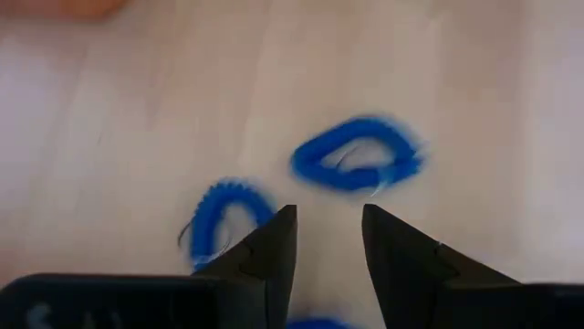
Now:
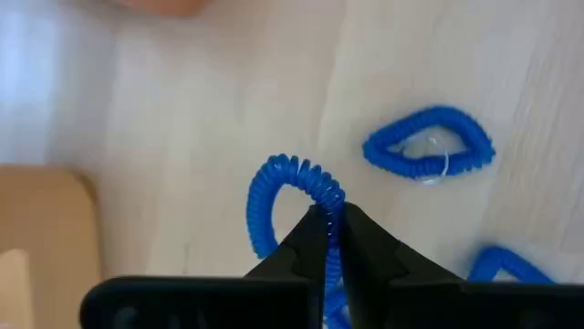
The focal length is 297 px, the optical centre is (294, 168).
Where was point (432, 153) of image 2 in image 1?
[363, 164]
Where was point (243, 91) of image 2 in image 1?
[157, 106]
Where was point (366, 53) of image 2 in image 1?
[289, 71]
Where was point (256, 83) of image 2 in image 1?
[174, 98]
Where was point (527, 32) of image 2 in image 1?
[426, 58]
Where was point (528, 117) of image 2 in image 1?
[442, 129]
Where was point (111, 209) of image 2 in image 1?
out of view
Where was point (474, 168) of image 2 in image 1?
[403, 176]
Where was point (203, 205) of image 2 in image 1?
[94, 242]
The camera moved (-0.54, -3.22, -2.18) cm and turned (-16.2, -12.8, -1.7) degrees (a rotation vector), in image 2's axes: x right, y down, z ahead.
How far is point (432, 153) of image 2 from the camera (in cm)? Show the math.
In image 1: (363, 164)
Lens distortion: small
Corrected for the turn = (363, 164) rotated by (16.2, 12.8, 1.7) degrees = (445, 76)
Parallax in y = 76 − 153 = -77 px
Pixels from centre = 76 − 168 = -92 px
Depth = (focal length × move down − pixels from centre × move ahead) / parallax = (297 × (-3.22) − (-92) × (-2.18)) / (-77) = (-956.34 − 200.56) / (-77) = -1156.9 / (-77) = 15.0 cm
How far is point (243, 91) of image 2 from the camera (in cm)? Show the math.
In image 1: (157, 106)
Lens distortion: small
Corrected for the turn = (157, 106) rotated by (16.2, 12.8, 1.7) degrees = (225, 15)
Parallax in y = 15 − 91 = -76 px
Pixels from centre = 15 − 168 = -153 px
Depth = (focal length × move down − pixels from centre × move ahead) / parallax = (297 × (-3.22) − (-153) × (-2.18)) / (-76) = (-956.34 − 333.54) / (-76) = -1289.88 / (-76) = 17.0 cm
